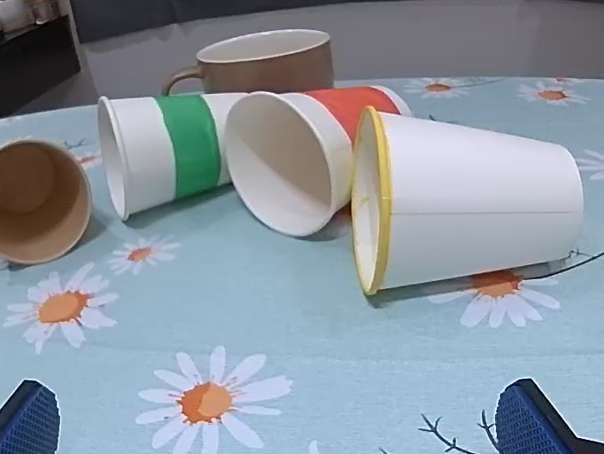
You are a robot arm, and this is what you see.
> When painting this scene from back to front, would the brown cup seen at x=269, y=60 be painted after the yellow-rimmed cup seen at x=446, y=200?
no
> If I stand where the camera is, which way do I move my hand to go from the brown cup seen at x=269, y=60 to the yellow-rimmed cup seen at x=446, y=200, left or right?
right
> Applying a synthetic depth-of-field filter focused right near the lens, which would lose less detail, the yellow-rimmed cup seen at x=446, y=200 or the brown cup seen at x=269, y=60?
the yellow-rimmed cup
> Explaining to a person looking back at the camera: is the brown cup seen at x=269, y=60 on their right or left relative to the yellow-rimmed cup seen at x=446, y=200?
right
